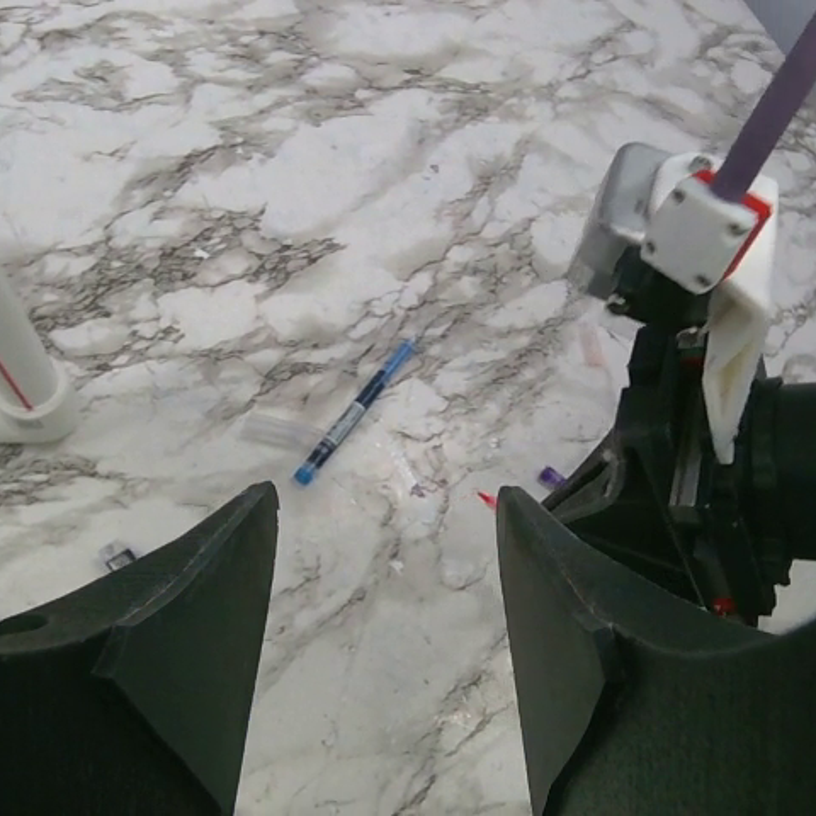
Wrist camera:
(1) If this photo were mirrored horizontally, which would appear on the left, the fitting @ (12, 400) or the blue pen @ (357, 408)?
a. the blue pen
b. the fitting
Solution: a.
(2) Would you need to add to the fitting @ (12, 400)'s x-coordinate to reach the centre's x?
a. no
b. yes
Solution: b.
